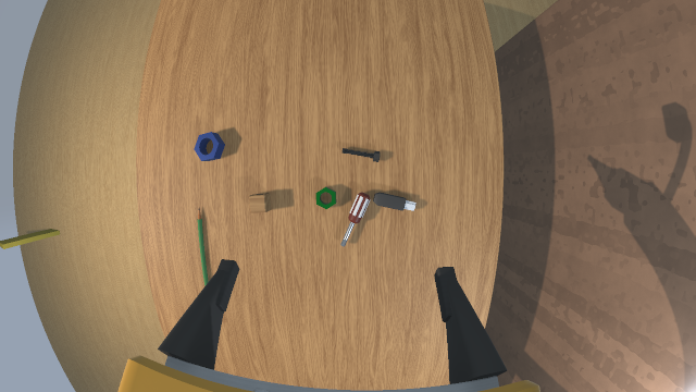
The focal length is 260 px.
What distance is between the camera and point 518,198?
0.641 m

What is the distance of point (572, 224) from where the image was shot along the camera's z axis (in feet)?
1.362

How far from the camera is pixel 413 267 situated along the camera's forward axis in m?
0.362

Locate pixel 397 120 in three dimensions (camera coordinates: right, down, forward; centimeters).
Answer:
(6.8, -10.4, 34.5)

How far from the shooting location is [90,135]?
1.276 m

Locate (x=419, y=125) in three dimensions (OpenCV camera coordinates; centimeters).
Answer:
(9.9, -9.7, 34.5)

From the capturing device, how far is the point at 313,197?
0.356 meters

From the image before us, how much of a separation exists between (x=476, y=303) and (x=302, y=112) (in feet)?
1.305

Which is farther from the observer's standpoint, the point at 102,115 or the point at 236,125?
the point at 102,115

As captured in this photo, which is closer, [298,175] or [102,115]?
[298,175]

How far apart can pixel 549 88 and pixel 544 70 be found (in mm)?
53

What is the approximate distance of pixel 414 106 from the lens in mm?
342

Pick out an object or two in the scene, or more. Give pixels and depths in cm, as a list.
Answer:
- nut (320, 200): 34.3 cm
- pen (202, 248): 36.1 cm
- bolt (363, 154): 34.0 cm
- block (260, 203): 33.5 cm
- screwdriver (356, 213): 34.0 cm
- plug (393, 201): 34.1 cm

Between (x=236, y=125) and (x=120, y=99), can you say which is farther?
(x=120, y=99)

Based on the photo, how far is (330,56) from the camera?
338 mm

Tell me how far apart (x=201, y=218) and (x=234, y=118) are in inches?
6.35

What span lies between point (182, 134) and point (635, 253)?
77.7 cm

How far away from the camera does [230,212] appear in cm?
36.1
